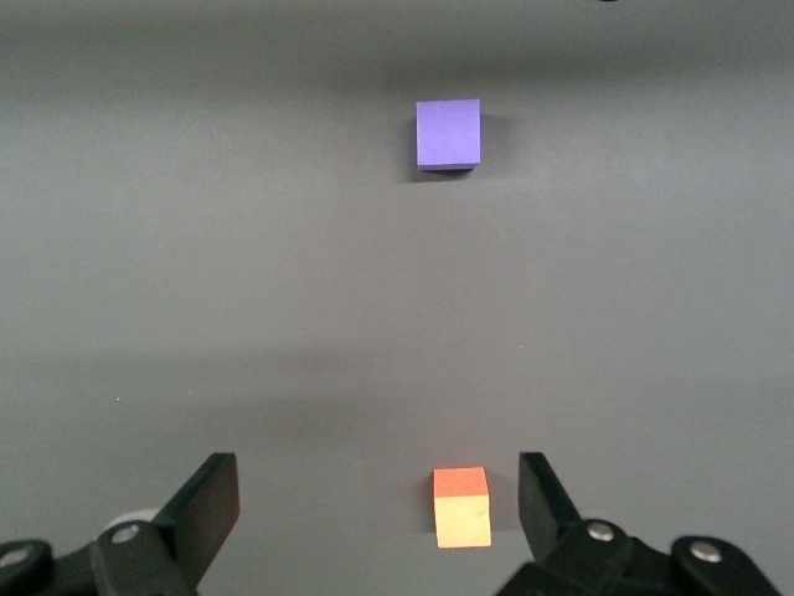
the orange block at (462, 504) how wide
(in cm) around 6.3 cm
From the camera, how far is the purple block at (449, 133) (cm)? around 47.7 cm
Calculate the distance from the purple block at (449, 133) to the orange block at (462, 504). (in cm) around 40.0 cm
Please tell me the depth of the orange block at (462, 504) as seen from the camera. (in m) around 0.537 m
